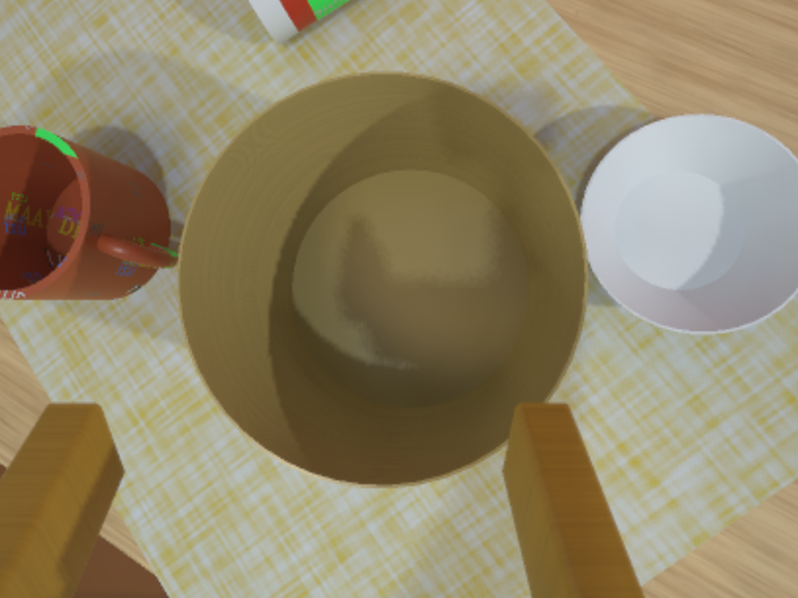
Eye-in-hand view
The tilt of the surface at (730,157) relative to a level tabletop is 51 degrees.
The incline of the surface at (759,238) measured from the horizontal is 51 degrees.
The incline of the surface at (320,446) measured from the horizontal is 86 degrees.
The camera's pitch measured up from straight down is 8 degrees.
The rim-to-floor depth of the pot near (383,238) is 0.119 m.
